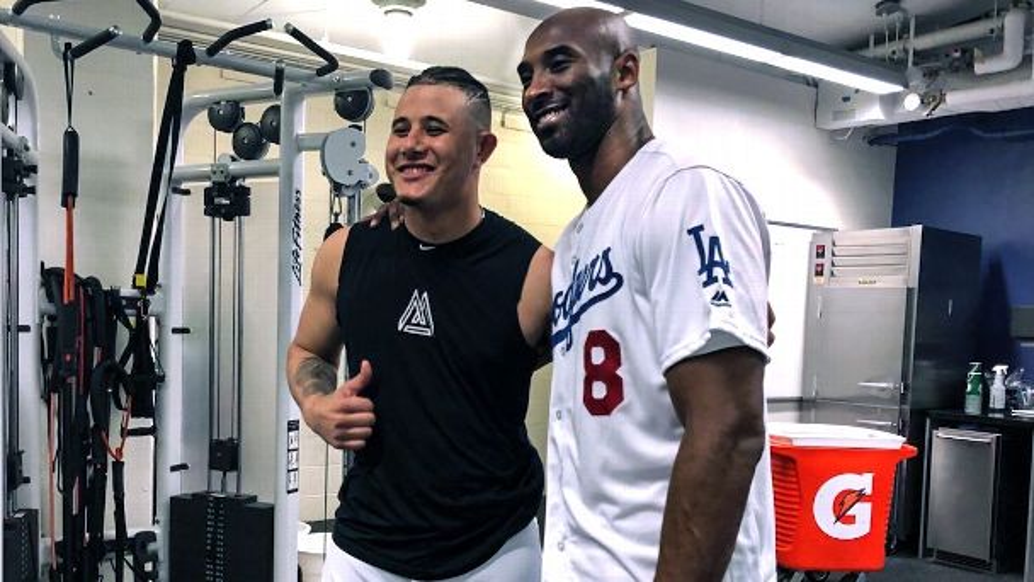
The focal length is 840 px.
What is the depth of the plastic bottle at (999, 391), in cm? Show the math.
Endpoints: (999, 364), (997, 413)
Actual span: about 32.2 cm
Apparent span = sqrt((999 - 997)^2 + (413 - 364)^2) = 49 px
Depth = focal length * actual span / apparent span = 840 * 32.2 / 49 = 552.0 cm
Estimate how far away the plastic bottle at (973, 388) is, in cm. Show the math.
Endpoints: (976, 362), (972, 414)
Actual span: about 34.5 cm
Apparent span = sqrt((976 - 972)^2 + (414 - 362)^2) = 52 px
Depth = focal length * actual span / apparent span = 840 * 34.5 / 52 = 557.3 cm
